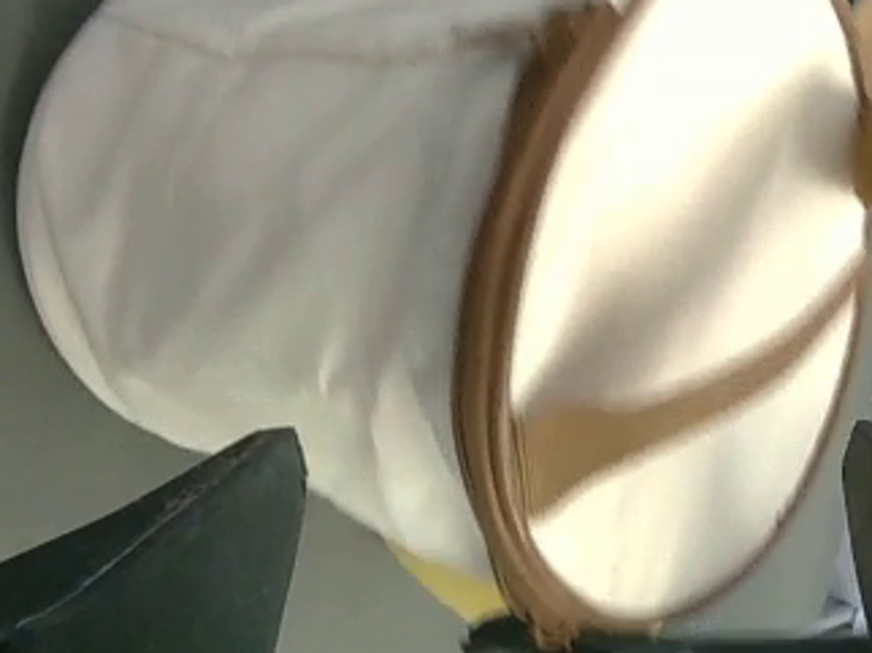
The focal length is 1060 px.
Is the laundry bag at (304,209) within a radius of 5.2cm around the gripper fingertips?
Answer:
No.
